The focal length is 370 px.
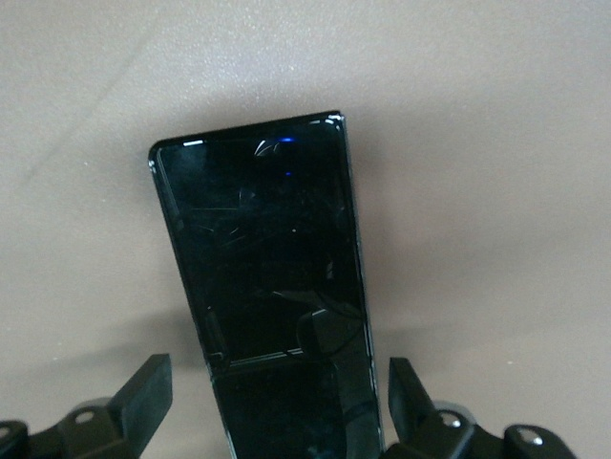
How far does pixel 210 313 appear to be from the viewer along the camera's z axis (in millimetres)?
137

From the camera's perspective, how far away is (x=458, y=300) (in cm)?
16.5

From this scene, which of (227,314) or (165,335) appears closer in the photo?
(227,314)

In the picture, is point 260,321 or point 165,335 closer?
point 260,321

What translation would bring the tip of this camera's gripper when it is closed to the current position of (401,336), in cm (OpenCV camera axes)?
(5.4, -1.2, 0.5)

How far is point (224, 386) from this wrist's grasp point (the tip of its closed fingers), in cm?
2.8

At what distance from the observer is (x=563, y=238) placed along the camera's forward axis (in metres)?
0.158

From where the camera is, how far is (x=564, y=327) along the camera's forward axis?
172 millimetres

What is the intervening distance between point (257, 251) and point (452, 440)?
0.081m

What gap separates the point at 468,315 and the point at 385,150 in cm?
8.5

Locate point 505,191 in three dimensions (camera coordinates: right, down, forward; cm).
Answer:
(8.1, -1.6, 15.1)

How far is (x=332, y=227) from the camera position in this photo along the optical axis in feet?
0.426

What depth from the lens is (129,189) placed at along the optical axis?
0.143 m

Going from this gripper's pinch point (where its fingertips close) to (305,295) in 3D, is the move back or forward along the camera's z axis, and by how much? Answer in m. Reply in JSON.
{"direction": "back", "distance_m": 0.027}

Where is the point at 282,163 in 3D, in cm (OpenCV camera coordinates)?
(-0.9, -2.2, 12.2)

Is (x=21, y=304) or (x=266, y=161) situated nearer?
(x=266, y=161)

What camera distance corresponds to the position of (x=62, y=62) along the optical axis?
12.9 cm

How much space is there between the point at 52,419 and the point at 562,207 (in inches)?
9.86

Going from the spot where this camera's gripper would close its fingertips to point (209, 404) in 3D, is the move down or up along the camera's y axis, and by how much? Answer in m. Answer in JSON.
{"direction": "down", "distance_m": 0.024}

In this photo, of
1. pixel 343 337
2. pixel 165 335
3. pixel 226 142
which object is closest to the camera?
pixel 226 142

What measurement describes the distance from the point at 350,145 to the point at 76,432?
0.125m

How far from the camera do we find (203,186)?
0.404ft

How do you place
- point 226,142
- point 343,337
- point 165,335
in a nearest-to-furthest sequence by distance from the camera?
point 226,142 < point 343,337 < point 165,335

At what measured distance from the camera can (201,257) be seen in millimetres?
131

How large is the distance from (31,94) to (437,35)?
0.484ft

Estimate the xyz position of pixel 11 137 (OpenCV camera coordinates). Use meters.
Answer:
(-0.110, -0.035, 0.136)

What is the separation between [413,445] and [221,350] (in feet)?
0.256
